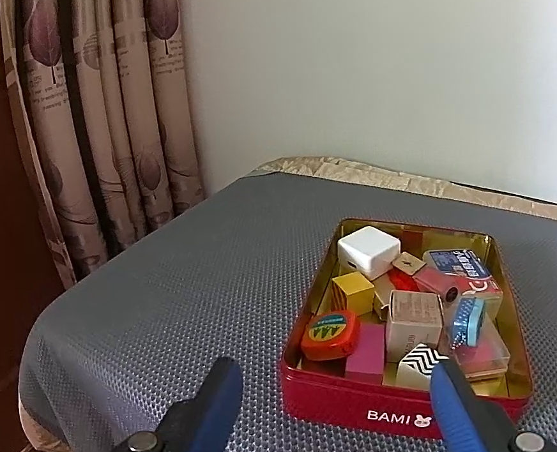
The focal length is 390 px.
<question>For my depth test, please say which of the surface at (453, 382) and the surface at (471, 271) is the farther object.</question>
<answer>surface at (471, 271)</answer>
<question>Point to a zigzag-patterned cube, then give the depth in centimetres.</question>
<answer>(421, 364), 26 cm</answer>
<question>depth of the white wall at pixel (470, 9)
Use centimetres. Round it. Just the number.</question>
<answer>53</answer>
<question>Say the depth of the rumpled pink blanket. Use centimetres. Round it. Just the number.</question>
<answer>not in this picture</answer>
<question>Compute the depth of the surface at (128, 283) in camera coordinates. Use centimetres. Round it. Just the number.</question>
<answer>45</answer>
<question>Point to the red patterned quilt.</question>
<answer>no red patterned quilt in this image</answer>
<question>How far off is the white charger cube from whoever took this picture? Use centimetres. Round it. Just the number.</question>
<answer>38</answer>
